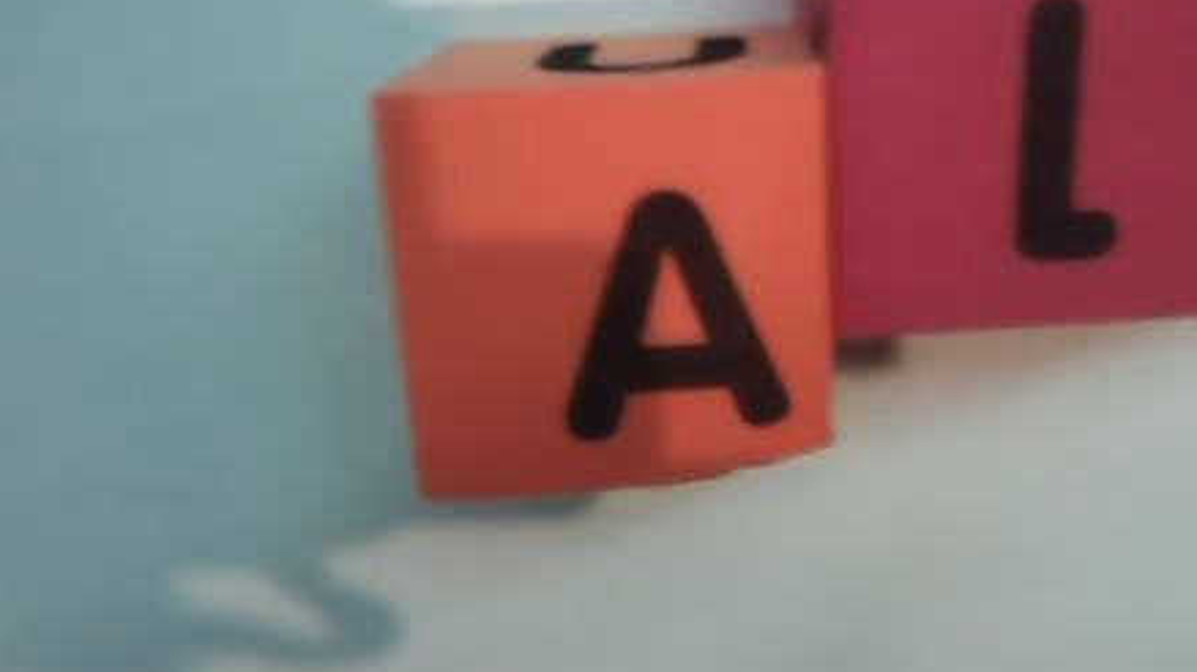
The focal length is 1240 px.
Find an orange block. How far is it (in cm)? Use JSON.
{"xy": [608, 208], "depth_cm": 14.2}
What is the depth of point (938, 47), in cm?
13.9
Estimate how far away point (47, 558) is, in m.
0.21
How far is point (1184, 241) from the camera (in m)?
0.15
